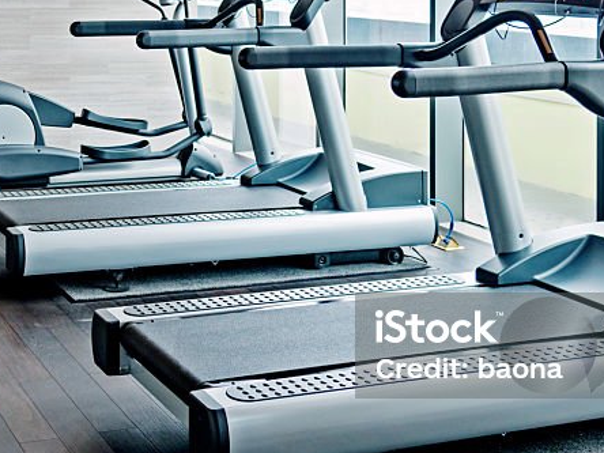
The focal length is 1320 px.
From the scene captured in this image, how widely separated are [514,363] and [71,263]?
199 cm

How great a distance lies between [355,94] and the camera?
9.00 m

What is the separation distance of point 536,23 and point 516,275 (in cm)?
93

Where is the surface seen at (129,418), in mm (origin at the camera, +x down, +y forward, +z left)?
(492, 3382, 442)

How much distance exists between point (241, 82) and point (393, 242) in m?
1.22

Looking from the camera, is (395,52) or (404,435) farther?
(395,52)

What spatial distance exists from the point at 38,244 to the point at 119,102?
11.9 feet

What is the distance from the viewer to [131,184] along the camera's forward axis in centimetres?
606

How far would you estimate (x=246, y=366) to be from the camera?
3103mm

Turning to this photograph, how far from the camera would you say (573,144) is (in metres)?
8.27

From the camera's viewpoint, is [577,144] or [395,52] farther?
[577,144]

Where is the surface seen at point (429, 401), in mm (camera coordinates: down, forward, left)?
(390, 2972, -281)

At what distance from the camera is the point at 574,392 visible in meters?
3.14

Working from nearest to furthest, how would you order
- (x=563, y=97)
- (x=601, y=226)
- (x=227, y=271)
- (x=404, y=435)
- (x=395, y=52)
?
(x=404, y=435)
(x=395, y=52)
(x=601, y=226)
(x=227, y=271)
(x=563, y=97)

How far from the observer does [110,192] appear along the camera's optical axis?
5.58 metres

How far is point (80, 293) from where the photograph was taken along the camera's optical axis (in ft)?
15.4

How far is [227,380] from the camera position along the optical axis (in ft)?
9.85

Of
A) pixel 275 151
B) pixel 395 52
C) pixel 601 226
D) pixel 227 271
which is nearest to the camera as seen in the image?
pixel 395 52

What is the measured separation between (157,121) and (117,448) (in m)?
5.19

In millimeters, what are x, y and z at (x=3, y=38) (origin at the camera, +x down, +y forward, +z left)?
(-1129, 7821, 1796)

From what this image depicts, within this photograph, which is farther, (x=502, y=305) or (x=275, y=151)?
(x=275, y=151)

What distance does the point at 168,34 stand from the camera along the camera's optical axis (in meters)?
4.68

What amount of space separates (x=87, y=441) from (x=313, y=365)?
590 millimetres
